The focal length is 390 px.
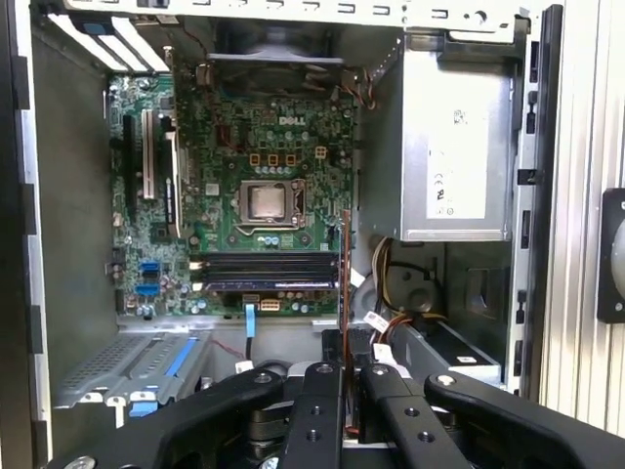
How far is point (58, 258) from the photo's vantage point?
0.980ft

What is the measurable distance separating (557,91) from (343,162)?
192mm

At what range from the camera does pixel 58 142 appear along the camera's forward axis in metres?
0.302

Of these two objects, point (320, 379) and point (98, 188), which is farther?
point (98, 188)

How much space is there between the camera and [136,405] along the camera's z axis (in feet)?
0.869

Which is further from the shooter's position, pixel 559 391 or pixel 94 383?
pixel 559 391

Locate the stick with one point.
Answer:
[347, 264]

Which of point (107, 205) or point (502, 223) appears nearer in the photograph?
point (502, 223)

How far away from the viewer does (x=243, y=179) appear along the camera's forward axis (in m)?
0.397

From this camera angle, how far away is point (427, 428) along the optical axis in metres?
0.084

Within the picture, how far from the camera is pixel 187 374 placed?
314mm

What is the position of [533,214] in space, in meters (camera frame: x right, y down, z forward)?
(0.152, -0.017, 0.265)

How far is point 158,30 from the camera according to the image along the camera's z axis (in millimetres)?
281

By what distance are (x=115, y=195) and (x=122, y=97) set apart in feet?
0.321

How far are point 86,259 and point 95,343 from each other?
0.078 meters

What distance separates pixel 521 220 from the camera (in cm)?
26.5

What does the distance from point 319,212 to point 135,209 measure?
188 millimetres

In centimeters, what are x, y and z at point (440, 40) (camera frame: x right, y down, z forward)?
(8.5, -13.2, 25.5)
